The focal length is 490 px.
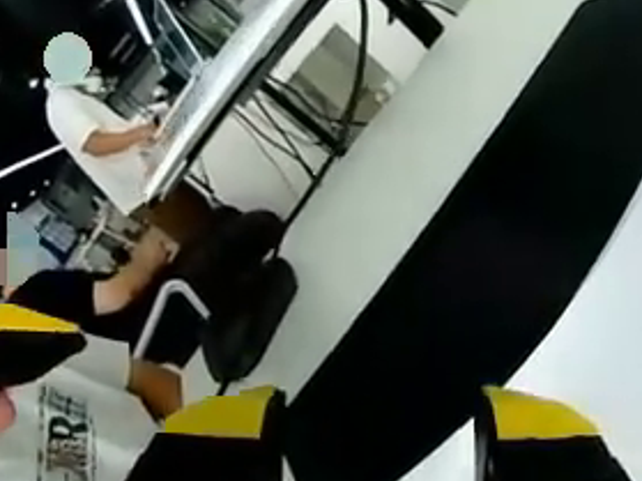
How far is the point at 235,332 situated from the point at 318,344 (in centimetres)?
8.6

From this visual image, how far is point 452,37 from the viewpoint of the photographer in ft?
1.298

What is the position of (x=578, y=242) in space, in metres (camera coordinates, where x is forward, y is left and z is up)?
(0.166, -0.097, -0.003)

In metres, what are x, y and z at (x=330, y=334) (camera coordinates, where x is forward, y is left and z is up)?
(0.272, -0.005, -0.054)

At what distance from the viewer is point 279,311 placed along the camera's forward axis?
334 millimetres

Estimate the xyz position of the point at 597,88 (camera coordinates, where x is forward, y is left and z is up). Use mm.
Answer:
(201, -135, 72)

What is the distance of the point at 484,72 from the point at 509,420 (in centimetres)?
26.9

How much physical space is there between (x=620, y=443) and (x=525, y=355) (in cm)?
5.3

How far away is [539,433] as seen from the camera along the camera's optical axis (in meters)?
0.097

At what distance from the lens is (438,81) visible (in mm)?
360

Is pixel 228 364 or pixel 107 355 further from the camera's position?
pixel 107 355

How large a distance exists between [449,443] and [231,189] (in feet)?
5.351

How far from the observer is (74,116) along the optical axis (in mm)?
1946

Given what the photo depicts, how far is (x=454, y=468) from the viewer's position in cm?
15.1

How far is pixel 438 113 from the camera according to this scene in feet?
1.077

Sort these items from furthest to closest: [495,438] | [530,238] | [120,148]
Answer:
[120,148]
[530,238]
[495,438]

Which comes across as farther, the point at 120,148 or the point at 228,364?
the point at 120,148

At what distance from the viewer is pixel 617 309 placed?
13.6 cm

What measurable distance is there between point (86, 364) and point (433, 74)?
638mm

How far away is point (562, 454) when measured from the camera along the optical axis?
3.48 inches

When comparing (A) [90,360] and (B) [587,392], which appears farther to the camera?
(A) [90,360]

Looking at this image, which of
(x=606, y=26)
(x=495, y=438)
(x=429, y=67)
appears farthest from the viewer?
(x=429, y=67)

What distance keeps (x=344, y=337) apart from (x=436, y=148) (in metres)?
0.134
